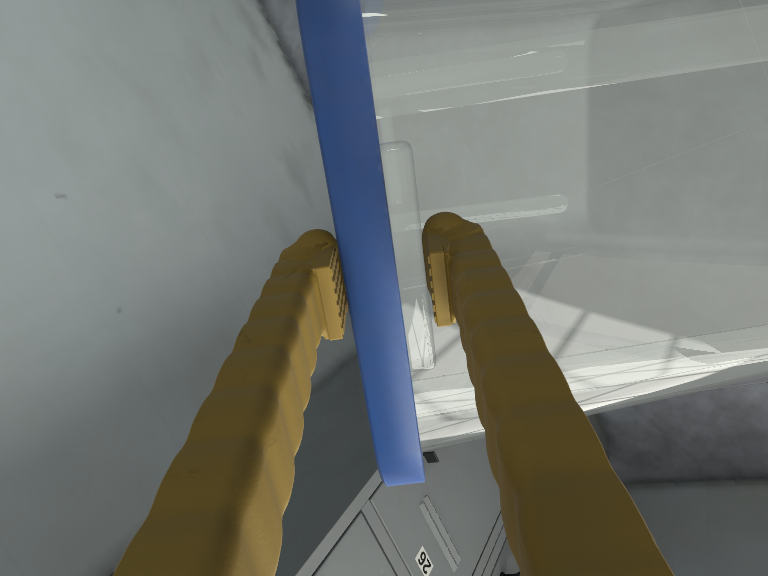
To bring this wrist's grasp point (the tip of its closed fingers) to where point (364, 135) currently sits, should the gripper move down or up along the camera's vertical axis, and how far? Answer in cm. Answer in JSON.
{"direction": "up", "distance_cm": 5.1}

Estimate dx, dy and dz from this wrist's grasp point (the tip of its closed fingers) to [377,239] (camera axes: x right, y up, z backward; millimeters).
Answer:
(-3, 12, 14)

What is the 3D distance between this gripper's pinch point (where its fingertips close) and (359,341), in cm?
3.6

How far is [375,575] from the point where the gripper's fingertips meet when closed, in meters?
0.627

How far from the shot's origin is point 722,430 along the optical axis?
53.52 inches

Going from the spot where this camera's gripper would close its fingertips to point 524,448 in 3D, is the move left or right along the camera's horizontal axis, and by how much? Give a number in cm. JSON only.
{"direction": "right", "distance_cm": 2.5}

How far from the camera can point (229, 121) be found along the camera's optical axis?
133.8 centimetres

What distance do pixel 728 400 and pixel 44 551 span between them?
1.523m

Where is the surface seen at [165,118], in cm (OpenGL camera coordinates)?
(-51.0, 39.6, -119.2)

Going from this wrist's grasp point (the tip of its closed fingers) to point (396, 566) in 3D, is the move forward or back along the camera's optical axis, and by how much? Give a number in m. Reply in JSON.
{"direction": "forward", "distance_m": 0.509}

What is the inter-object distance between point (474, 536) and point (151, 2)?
1.399 m

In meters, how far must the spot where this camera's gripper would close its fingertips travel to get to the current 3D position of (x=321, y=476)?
0.684

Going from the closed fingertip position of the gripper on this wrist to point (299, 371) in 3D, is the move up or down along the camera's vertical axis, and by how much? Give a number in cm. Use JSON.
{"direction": "down", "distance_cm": 3.4}

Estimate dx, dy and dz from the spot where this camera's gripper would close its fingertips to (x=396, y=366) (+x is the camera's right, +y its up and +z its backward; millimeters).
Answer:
(6, -47, -9)

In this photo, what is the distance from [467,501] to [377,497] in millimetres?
238

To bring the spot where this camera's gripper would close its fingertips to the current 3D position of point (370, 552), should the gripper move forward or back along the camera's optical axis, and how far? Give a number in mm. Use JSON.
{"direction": "forward", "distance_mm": 480}

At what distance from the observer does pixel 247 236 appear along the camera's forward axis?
4.198ft

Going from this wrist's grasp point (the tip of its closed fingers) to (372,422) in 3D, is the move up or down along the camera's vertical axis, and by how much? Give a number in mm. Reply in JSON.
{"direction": "down", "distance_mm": 76}

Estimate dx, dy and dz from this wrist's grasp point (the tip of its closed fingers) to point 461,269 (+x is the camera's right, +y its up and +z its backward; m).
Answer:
(0.027, -0.003, 0.052)

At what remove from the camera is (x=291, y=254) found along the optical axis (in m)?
0.219
